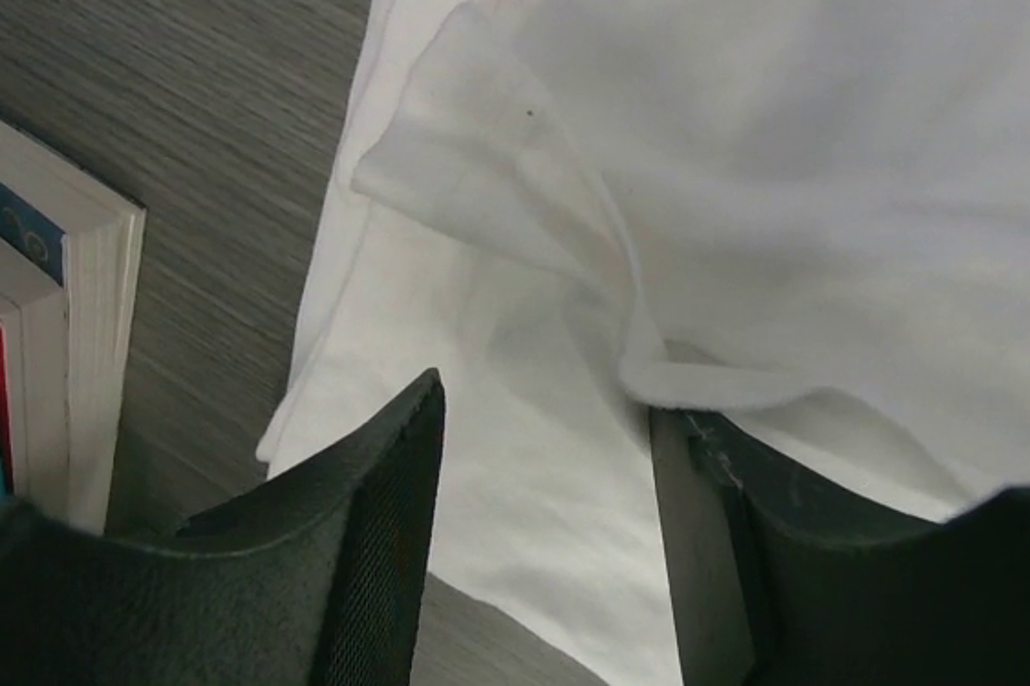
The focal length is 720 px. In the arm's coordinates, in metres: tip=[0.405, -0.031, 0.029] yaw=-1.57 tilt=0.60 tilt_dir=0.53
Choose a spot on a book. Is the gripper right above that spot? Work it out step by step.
Book: at (48, 207)
Spot straight below the gripper: (568, 369)
Error right in the picture ≈ -0.132 m
Error up in the picture ≈ 0.028 m
Picture right, in the arm's axes = (cos(yaw), sin(yaw)) = (cos(-1.57), sin(-1.57)) = (0.001, -1.000)
Picture up, in the arm's axes = (-sin(yaw), cos(yaw)) = (1.000, 0.001)
Move = error right × picture right + error up × picture up = -0.132 × (0.001, -1.000) + 0.028 × (1.000, 0.001) = (0.028, 0.132) m
New position = tip + move = (0.405, -0.031) + (0.028, 0.132) = (0.433, 0.101) m
Length of the move = √(0.028² + 0.132²) = 0.135 m
Lined up (within 0.02 m)? 0.135 ≥ 0.02, so no
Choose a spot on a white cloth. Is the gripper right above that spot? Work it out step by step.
White cloth: at (772, 141)
Spot straight below the gripper: (568, 369)
Error right in the picture ≈ 0.038 m
Error up in the picture ≈ 0.051 m
Picture right, in the arm's axes = (cos(yaw), sin(yaw)) = (cos(-1.57), sin(-1.57)) = (0.001, -1.000)
Picture up, in the arm's axes = (-sin(yaw), cos(yaw)) = (1.000, 0.001)
Move = error right × picture right + error up × picture up = 0.038 × (0.001, -1.000) + 0.051 × (1.000, 0.001) = (0.051, -0.038) m
New position = tip + move = (0.405, -0.031) + (0.051, -0.038) = (0.456, -0.069) m
Length of the move = √(0.051² + (-0.038)²) = 0.064 m
Lined up (within 0.02 m)? 0.064 ≥ 0.02, so no
